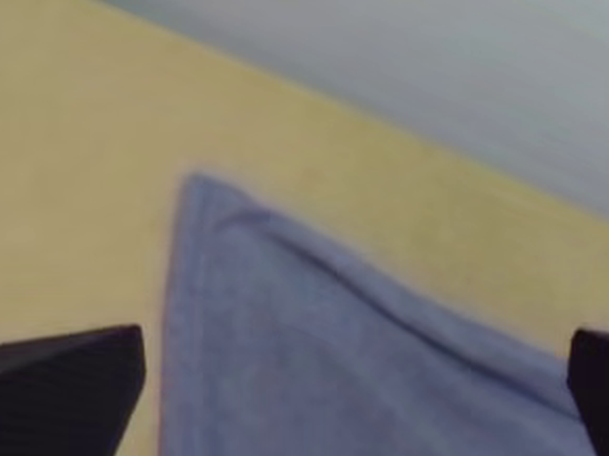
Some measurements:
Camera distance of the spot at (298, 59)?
Relative to the camera, the spot at (298, 59) sits at a depth of 22.1 inches.
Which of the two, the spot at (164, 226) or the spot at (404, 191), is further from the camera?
Of the spot at (164, 226) and the spot at (404, 191), the camera is farther from the spot at (404, 191).
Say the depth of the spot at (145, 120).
The spot at (145, 120) is at a depth of 16.7 inches.
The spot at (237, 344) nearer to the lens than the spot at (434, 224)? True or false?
true
